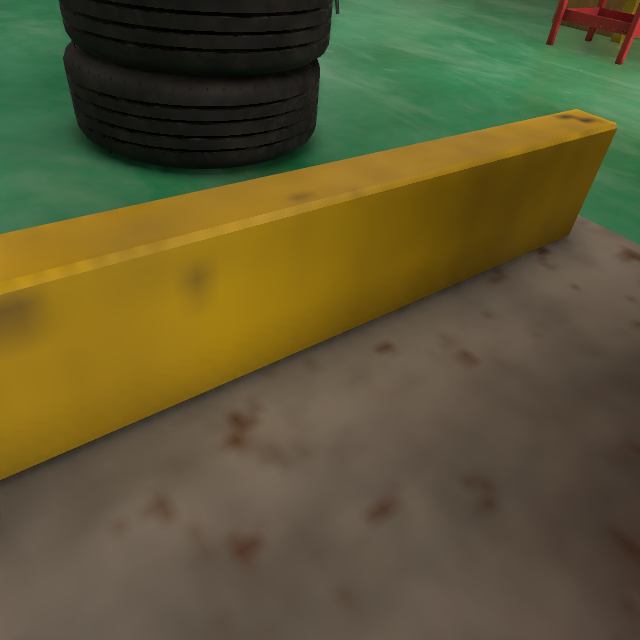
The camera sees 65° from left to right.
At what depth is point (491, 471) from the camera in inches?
10.02

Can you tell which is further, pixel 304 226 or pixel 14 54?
pixel 14 54

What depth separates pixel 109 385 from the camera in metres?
0.233

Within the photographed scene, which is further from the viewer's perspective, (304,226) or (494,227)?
(494,227)

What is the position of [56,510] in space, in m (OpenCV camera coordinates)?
(-0.115, 0.083, 0.221)

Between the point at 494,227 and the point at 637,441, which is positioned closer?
the point at 637,441

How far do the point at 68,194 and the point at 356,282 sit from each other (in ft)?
3.126

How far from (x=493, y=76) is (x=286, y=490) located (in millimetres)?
2283

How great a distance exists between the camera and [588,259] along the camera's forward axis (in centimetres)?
42.3

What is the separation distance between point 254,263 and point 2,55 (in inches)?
81.33

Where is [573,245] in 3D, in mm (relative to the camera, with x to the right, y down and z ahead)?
(221, -65, 440)

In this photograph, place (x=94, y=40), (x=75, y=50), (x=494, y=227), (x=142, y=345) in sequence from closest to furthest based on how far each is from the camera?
(x=142, y=345), (x=494, y=227), (x=94, y=40), (x=75, y=50)

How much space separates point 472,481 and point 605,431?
9.1 cm

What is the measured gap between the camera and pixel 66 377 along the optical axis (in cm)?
21.6

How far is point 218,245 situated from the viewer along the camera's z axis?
22.4cm

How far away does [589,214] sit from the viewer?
1.174 meters

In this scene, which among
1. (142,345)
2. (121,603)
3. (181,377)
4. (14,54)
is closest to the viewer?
(121,603)

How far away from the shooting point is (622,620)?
20.5cm

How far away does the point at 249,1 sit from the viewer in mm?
977

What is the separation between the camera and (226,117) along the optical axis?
3.605ft

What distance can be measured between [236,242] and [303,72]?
111.3cm

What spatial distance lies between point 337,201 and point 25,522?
0.663ft

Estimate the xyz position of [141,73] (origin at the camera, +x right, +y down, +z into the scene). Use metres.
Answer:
(-0.373, -0.515, 1.056)
